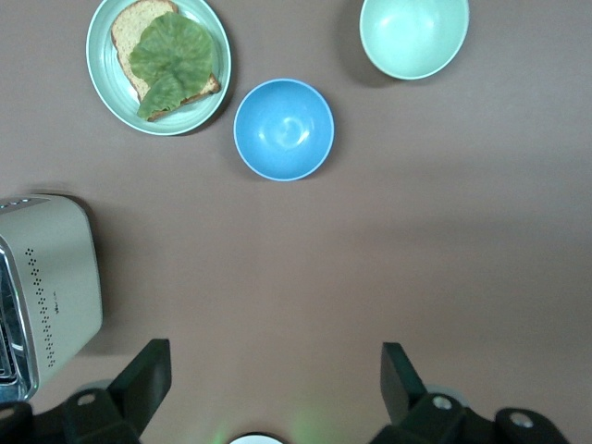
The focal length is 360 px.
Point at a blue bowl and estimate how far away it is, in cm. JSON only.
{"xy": [284, 127], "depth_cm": 52.2}
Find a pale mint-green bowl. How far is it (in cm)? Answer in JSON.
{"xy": [412, 37], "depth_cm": 48.8}
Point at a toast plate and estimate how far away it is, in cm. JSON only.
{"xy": [116, 92], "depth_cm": 51.1}
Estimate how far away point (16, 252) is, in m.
0.417
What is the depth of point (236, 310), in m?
0.613
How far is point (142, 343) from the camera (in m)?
0.633
